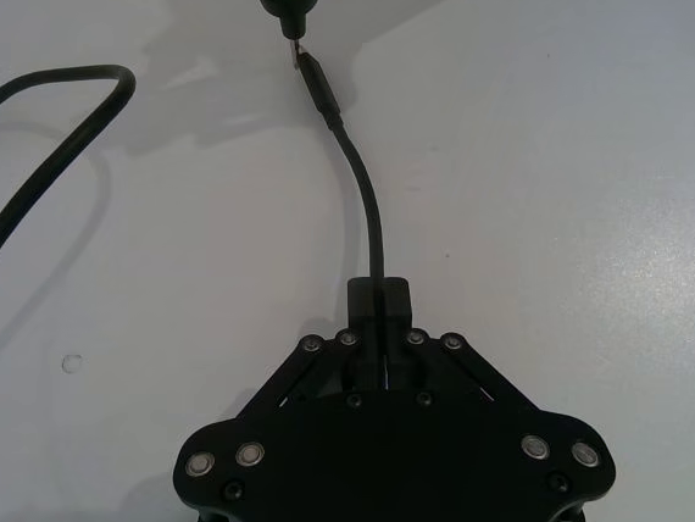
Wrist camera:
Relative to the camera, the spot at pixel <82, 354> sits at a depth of 214 mm.
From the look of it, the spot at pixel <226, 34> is 250 mm from the camera.
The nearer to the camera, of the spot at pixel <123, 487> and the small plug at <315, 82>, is the spot at pixel <123, 487>.
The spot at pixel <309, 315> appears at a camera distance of 213 mm.
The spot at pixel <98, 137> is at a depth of 238 mm.
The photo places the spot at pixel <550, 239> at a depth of 216 mm.
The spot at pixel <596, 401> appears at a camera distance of 193 mm.
